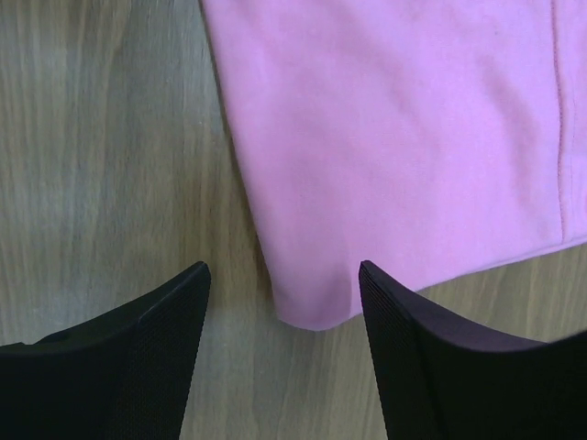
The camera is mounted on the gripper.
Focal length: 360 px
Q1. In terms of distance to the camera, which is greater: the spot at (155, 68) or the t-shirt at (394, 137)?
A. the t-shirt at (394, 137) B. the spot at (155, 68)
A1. A

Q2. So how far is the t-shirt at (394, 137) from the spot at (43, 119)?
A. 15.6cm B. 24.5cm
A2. A

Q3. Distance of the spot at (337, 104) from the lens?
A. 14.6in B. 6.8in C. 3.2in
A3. B

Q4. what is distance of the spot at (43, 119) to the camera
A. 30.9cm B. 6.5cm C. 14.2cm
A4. C

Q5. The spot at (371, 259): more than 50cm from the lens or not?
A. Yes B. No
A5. B

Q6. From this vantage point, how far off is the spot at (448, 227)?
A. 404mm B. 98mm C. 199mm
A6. C

